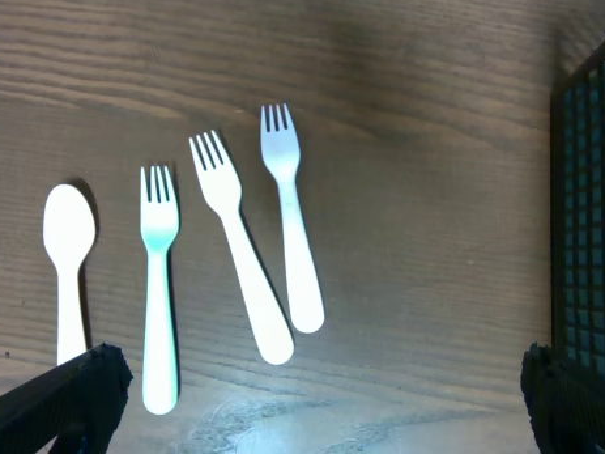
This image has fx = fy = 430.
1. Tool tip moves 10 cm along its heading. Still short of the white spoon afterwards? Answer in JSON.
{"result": true}
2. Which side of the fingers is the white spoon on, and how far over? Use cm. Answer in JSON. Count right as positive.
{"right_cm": -16.9}
